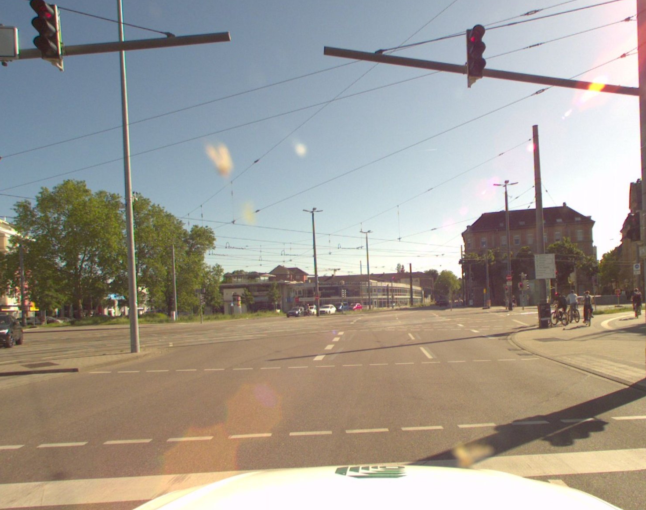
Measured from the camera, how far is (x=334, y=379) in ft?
28.6

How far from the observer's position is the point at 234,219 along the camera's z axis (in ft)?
69.0

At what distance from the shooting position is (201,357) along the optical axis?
13.4 m

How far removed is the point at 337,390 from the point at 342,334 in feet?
43.3

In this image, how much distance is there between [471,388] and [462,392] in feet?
1.37

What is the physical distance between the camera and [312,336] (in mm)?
20080

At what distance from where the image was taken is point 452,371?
360 inches

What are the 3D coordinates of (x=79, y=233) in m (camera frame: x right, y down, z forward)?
(-30.55, -2.41, 58.37)

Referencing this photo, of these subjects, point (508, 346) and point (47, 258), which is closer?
point (508, 346)

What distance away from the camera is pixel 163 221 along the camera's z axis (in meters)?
73.2

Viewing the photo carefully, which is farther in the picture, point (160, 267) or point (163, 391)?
point (160, 267)

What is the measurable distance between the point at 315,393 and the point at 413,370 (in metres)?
3.17

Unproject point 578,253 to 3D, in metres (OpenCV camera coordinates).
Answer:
(46.07, -0.41, 72.59)

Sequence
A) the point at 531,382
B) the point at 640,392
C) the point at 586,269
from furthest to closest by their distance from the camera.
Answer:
the point at 586,269 → the point at 531,382 → the point at 640,392

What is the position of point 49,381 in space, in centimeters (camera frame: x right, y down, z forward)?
(-596, 278, 979)

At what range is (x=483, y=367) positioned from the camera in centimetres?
960

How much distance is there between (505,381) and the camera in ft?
24.9

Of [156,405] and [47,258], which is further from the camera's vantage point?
[47,258]

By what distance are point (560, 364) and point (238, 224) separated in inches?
618

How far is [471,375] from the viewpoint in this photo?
28.0ft

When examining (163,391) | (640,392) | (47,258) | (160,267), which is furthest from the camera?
(160,267)

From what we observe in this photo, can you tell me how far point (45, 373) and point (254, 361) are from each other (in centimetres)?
498

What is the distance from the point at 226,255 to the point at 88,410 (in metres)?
25.3
